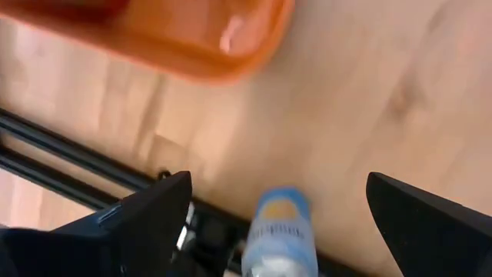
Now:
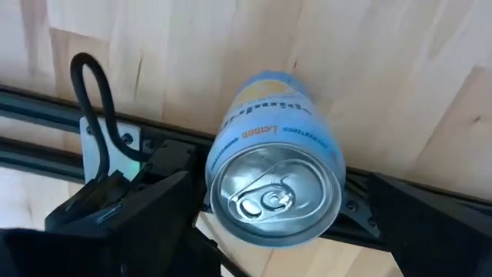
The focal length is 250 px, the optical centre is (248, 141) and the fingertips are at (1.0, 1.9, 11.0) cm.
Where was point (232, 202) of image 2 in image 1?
out of view
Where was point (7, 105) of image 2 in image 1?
[112, 173]
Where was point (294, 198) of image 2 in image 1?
out of view
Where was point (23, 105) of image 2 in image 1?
[122, 175]
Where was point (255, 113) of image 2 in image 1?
[276, 237]
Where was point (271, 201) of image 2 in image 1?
out of view
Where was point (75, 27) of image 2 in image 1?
[169, 135]
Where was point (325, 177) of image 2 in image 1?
out of view
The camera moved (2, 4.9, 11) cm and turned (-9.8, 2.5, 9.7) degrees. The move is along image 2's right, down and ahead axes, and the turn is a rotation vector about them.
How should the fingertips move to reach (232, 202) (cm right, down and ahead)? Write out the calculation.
Match in image 1: out of view, so can't triangulate
Depth: about 10.1 cm
Right of the camera = (x - centre x) * depth / focal length = (232 - 248) * 10.1 / 250 = -0.6 cm
Down from the camera = (y - centre y) * depth / focal length = (202 - 141) * 10.1 / 250 = 2.5 cm
From the fingertips = (right, down, depth) - fingertips = (-0.6, 2.5, 10.1) - (1.0, 1.9, 11.0) = (-1.6, 0.6, -0.9) cm
Between the fingers? yes
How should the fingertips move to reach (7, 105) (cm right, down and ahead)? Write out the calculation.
Match in image 1: (112, 173)
Lens distortion: small
Corrected for the turn = (112, 173) rotated by (9.8, -2.5, -9.7) degrees = (104, 154)
Shift in x = 104 - 7 = 97 px
Pixels from centre = 104 - 248 = -144 px
Depth = (focal length * move right - pixels from centre * move ahead) / shift = (250 * 2 - (-144) * 11) / 97 = (500 - (-1584)) / 97 = 2084 / 97 = 21.5 cm
Right of the camera: about -21.0 cm
Down from the camera: about -3.1 cm
From the fingertips = (right, down, depth) - fingertips = (-21.0, -3.1, 21.5) - (1.0, 1.9, 11.0) = (-22.0, -5.0, 10.5) cm
Between the fingers? no
